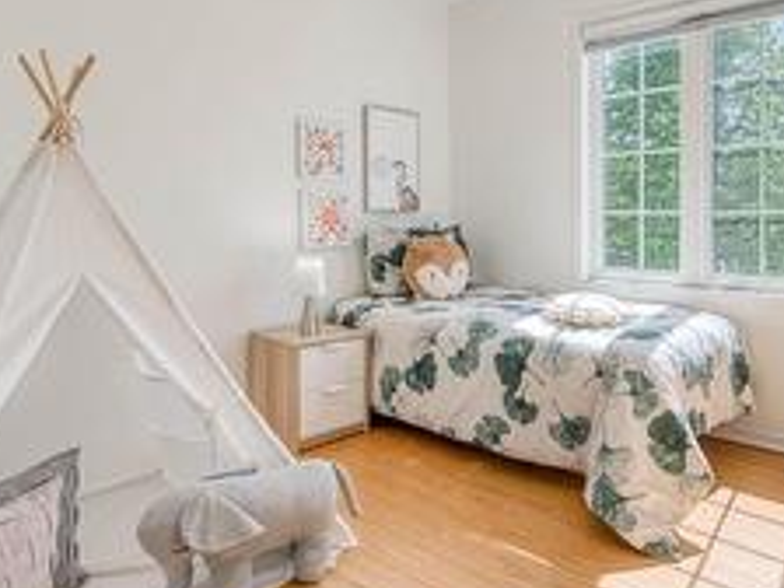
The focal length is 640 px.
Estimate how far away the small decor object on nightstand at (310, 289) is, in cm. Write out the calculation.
Edges: (308, 253), (313, 336)
Physical size ≈ 40.0 cm
Size in the image = sqrt((313 - 308)^2 + (336 - 253)^2) = 83 px
Depth = focal length * physical size / size in the image = 640 * 40.0 / 83 = 308.4 cm
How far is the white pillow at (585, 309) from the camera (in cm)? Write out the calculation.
Edges: (542, 309), (627, 312)
Physical size ≈ 36.9 cm
Size in the image = sqrt((627 - 542)^2 + (312 - 309)^2) = 85 px
Depth = focal length * physical size / size in the image = 640 * 36.9 / 85 = 277.8 cm
